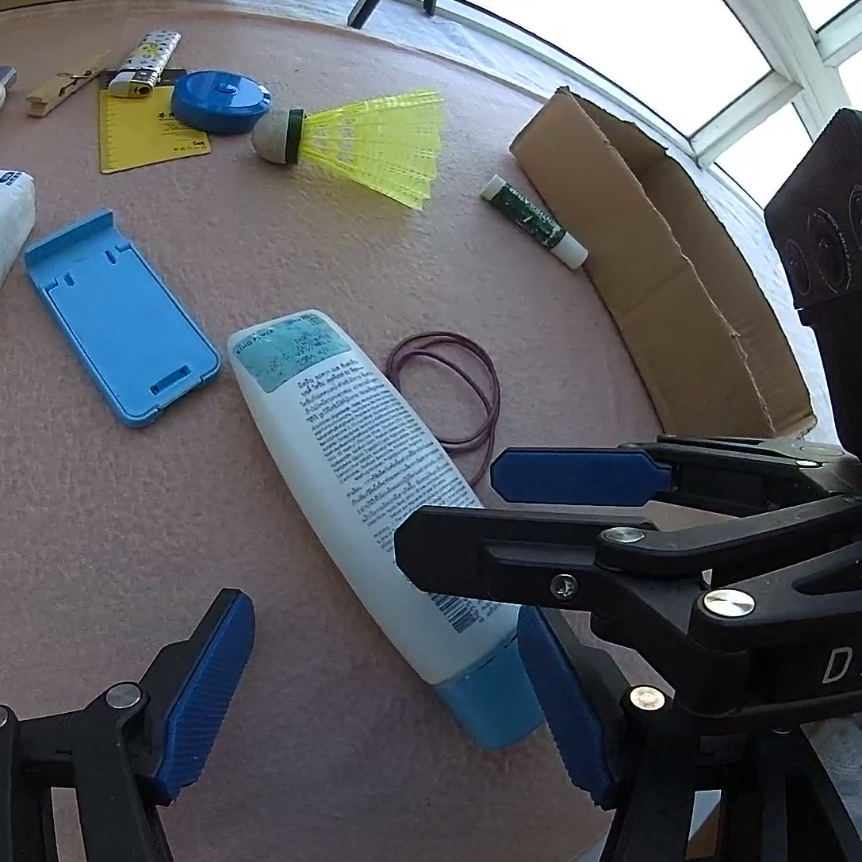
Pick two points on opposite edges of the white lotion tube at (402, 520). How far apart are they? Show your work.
Real size ≈ 4.4 cm
Edges: (335, 564), (465, 479)
Size in the image = √((465 − 335)² + (564 − 479)²) = 155 px
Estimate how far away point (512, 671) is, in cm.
12.2
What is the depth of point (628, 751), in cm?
6.2
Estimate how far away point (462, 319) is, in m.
0.198
